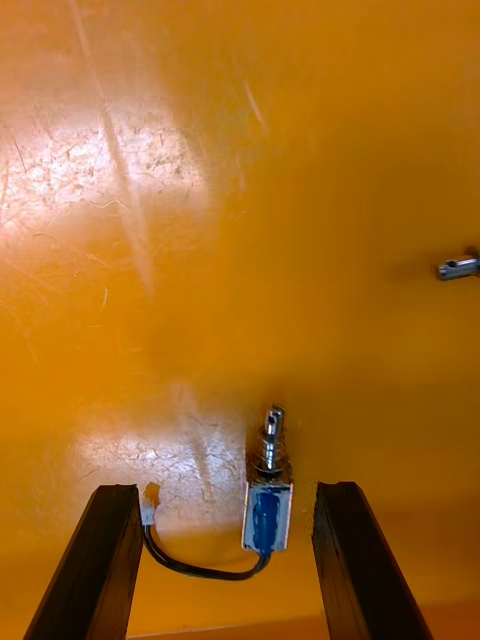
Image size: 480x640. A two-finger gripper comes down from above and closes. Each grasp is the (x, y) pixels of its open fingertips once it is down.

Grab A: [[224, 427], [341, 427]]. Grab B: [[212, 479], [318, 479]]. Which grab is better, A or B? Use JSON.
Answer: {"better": "B", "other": "slips"}

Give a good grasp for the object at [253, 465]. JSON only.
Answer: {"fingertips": [[210, 479], [321, 482]]}

